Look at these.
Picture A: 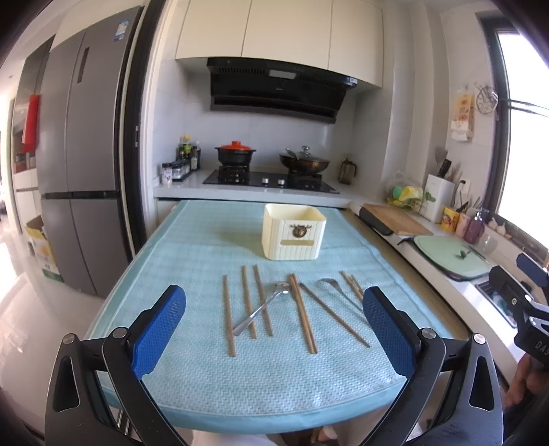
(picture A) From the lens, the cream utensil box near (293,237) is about 56.4cm away.
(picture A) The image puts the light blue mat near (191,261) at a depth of 53.7cm.
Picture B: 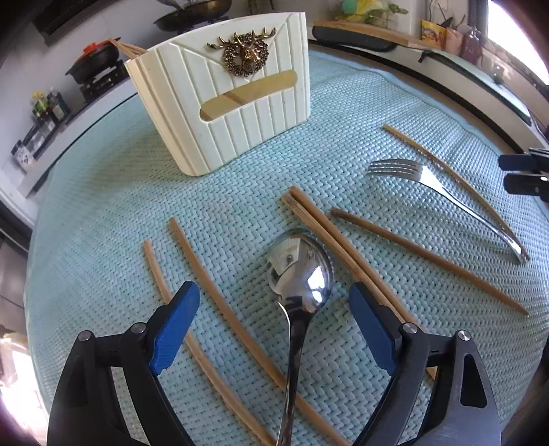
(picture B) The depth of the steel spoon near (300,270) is 11.9cm.
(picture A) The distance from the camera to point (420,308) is 42.5cm.
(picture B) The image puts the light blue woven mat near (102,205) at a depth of 19.4cm.
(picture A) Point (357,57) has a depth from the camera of 90.4cm.
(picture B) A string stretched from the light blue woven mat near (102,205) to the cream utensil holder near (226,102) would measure 19.0cm.
